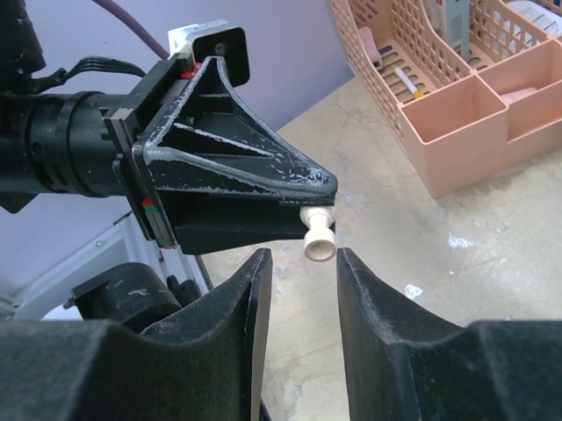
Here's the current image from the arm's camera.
The depth of the spot at pixel (525, 316) is 309 mm.
The distance from the camera to the spot at pixel (10, 173) is 212 mm.
The depth of the spot at pixel (467, 21) is 457 mm.
Of the spot at pixel (18, 69) and the spot at pixel (545, 233), the lower depth value goes to the spot at pixel (18, 69).
In camera coordinates, the spot at pixel (493, 196) has a depth of 384 mm.
The spot at pixel (128, 136) lies at roughly 164 mm from the camera.
Straight-line distance, the spot at pixel (18, 69) to the spot at pixel (545, 233): 415 mm.
